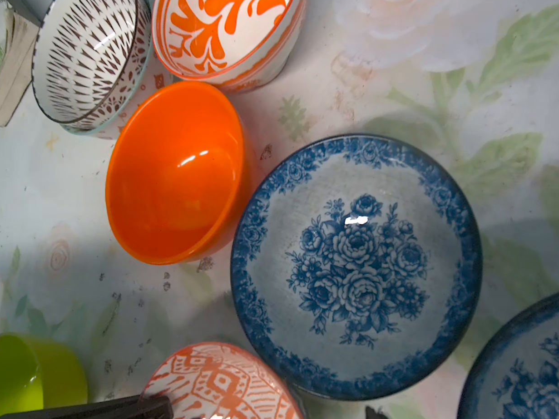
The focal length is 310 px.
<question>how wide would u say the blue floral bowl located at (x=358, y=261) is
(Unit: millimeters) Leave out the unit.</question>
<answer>113</answer>
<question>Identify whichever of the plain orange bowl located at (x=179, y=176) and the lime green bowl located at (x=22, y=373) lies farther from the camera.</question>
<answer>lime green bowl</answer>
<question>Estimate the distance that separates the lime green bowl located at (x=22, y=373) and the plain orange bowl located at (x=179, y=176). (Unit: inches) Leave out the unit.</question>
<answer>9.1</answer>
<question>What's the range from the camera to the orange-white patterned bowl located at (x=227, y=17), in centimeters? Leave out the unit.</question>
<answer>23.9</answer>
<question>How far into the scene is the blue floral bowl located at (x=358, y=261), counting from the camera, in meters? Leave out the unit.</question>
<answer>0.184</answer>
